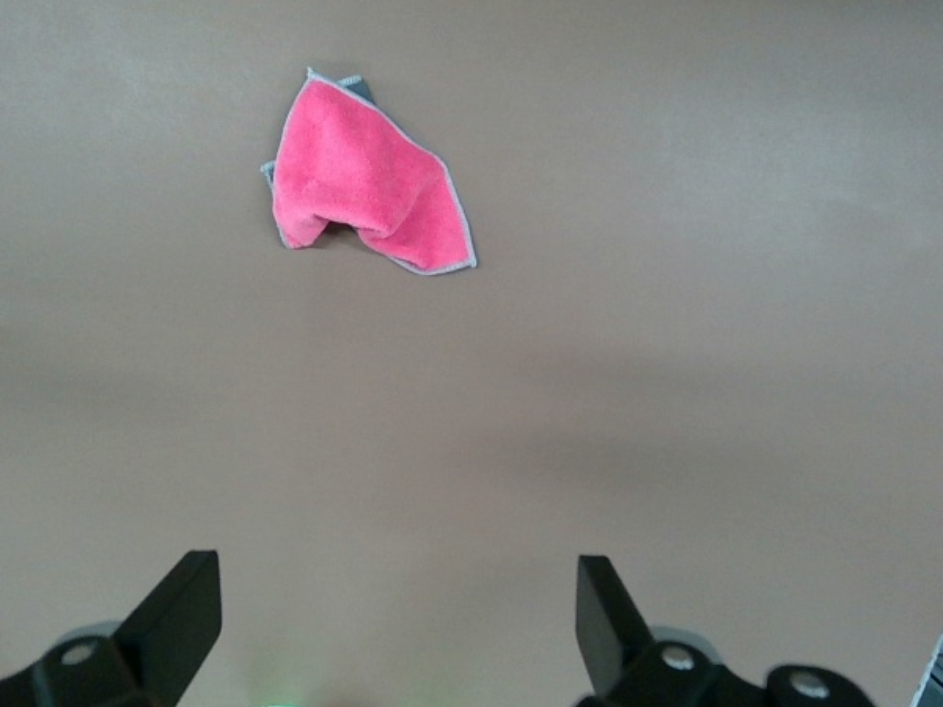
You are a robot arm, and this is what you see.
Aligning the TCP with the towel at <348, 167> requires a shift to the left.
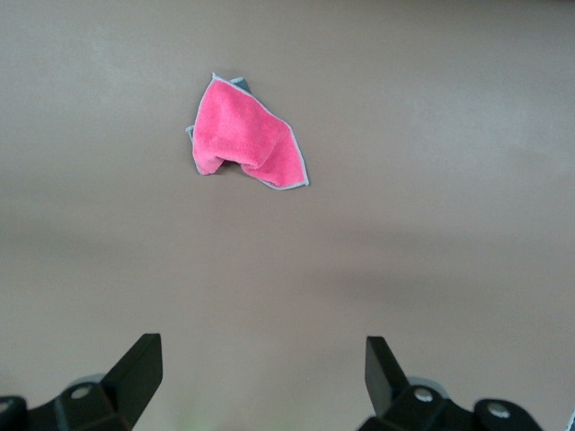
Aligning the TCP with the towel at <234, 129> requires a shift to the left.
